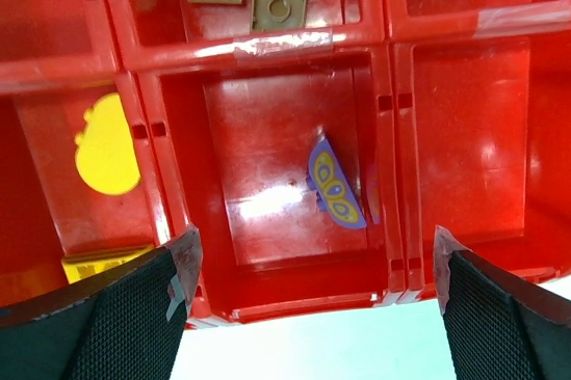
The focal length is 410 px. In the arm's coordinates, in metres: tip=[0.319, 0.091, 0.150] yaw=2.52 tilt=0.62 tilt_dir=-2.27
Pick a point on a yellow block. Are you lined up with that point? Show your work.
Yellow block: at (79, 268)
Where the gripper would land if lowered straight down: (314, 174)
Gap right in the picture: about -0.161 m
Gap up in the picture: about -0.067 m
Picture right, in the arm's axes = (cos(yaw), sin(yaw)) = (cos(2.52), sin(2.52)) = (-0.813, 0.582)
Picture up, in the arm's axes = (-sin(yaw), cos(yaw)) = (-0.582, -0.813)
Move = gap right * picture right + gap up * picture up = -0.161 * (-0.813, 0.582) + (-0.067) * (-0.582, -0.813) = (0.170, -0.039) m
New position = tip + move = (0.319, 0.091) + (0.170, -0.039) = (0.489, 0.052) m
Distance to move = sqrt(0.170^2 + (-0.039)^2) = 0.174 m
Lined up (within 0.02 m)? 0.174 >= 0.02, so no
